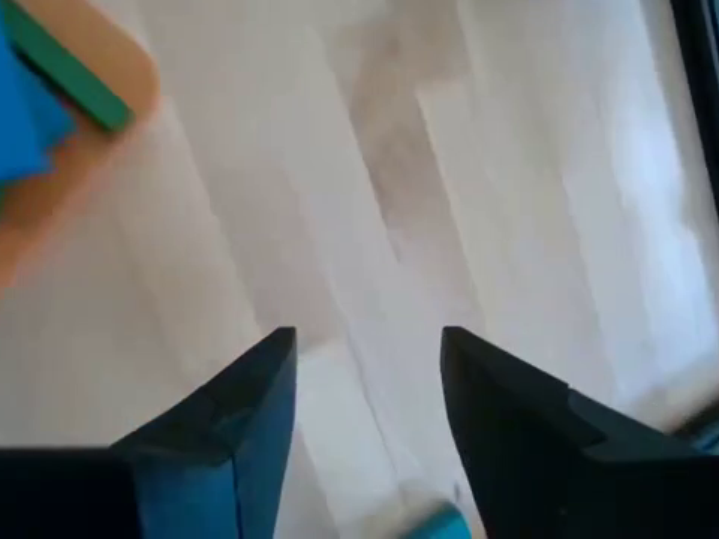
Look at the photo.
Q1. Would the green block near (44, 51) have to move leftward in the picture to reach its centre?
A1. no

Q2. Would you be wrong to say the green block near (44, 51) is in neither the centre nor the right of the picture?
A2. no

